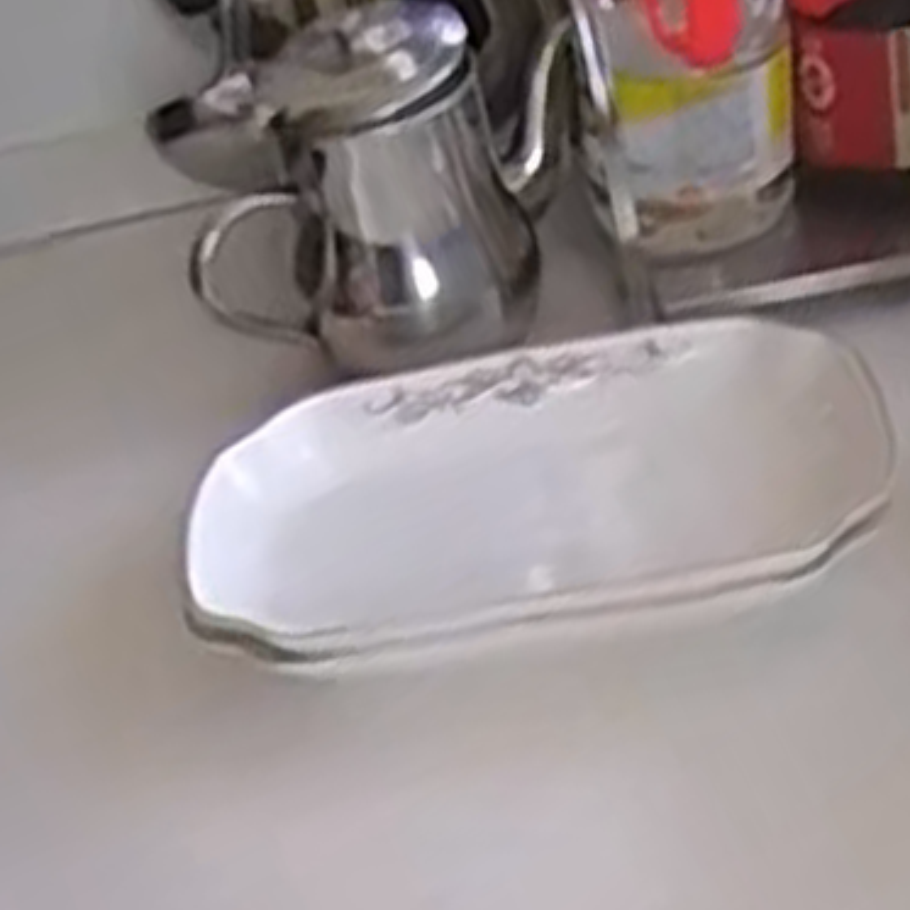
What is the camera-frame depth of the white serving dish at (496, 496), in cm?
77.6
